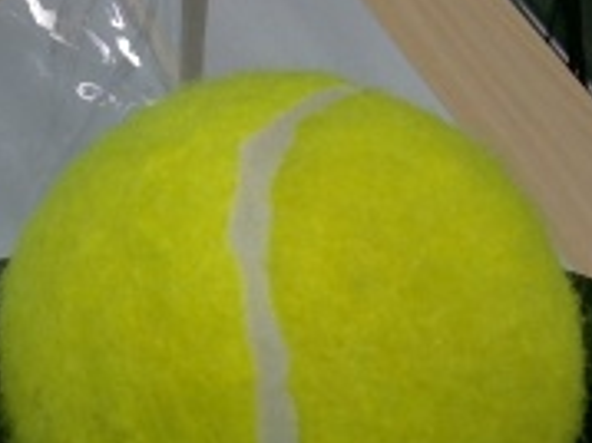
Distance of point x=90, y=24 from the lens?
I'd say 355 mm.
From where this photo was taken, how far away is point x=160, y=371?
It's 59 mm away.
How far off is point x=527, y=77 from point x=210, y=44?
The distance is about 183 mm.
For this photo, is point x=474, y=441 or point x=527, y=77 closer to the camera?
Point x=474, y=441 is the nearer one.
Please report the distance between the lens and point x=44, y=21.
Point x=44, y=21 sits about 350 mm away.
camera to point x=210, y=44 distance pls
It's about 368 mm away.
